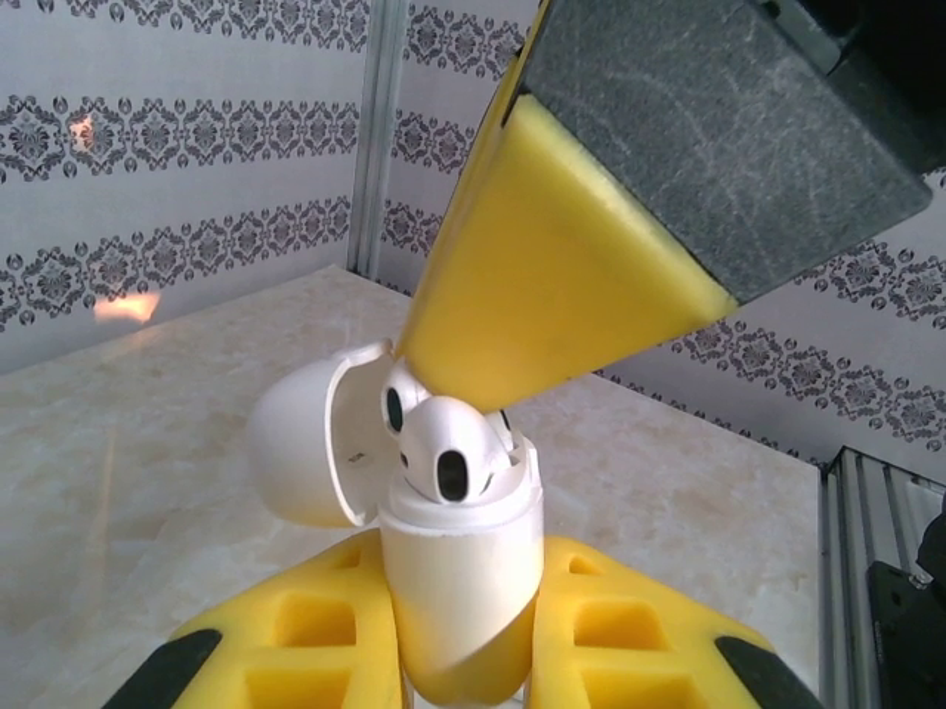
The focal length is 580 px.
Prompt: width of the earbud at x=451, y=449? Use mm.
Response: Maybe 14 mm.

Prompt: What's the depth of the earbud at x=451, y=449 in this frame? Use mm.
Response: Depth: 68 mm.

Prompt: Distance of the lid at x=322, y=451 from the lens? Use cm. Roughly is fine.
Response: Maybe 7 cm.

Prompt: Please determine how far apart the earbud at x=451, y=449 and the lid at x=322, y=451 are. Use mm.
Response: Looks like 15 mm.

